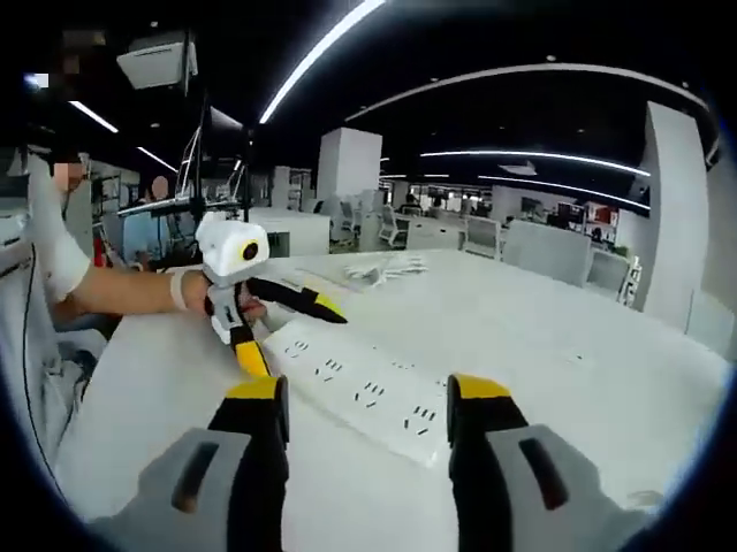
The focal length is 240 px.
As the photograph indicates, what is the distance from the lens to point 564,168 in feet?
11.052

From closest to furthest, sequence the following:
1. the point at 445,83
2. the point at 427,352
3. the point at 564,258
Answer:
the point at 427,352 < the point at 564,258 < the point at 445,83

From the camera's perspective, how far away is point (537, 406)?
0.180m

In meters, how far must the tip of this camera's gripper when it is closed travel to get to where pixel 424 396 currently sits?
0.069

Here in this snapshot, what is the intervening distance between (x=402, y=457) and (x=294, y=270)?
19.56 inches

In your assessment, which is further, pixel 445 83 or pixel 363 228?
pixel 363 228

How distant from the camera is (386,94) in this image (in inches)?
118.54

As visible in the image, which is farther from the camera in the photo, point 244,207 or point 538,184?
point 538,184

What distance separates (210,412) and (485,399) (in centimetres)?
21.3

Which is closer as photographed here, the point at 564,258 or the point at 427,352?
the point at 427,352

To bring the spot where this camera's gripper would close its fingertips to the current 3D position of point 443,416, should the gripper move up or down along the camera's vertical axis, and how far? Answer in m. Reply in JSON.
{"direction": "down", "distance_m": 0.050}

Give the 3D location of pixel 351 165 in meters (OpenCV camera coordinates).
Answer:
(-0.339, -2.266, 4.671)

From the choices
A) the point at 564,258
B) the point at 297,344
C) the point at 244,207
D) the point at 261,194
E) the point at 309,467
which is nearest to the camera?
the point at 309,467

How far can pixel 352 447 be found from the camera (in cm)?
15.1

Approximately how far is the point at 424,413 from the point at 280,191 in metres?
6.309

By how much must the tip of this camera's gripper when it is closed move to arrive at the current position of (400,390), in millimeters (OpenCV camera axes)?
(14, 38, 51)

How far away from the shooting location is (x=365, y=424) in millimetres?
160

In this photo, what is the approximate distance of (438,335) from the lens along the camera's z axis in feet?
1.080

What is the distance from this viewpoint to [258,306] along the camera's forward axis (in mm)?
300

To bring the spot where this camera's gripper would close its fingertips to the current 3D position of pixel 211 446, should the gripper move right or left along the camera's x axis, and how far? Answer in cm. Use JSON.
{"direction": "left", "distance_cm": 6.0}

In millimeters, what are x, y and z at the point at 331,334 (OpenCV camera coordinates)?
(-41, 66, 259)

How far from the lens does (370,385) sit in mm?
185

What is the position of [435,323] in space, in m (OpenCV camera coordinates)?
(0.105, 0.077, 0.363)

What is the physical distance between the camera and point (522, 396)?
20.0cm

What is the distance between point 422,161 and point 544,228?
190.67 inches

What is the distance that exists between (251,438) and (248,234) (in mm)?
231

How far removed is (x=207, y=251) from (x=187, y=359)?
129 mm
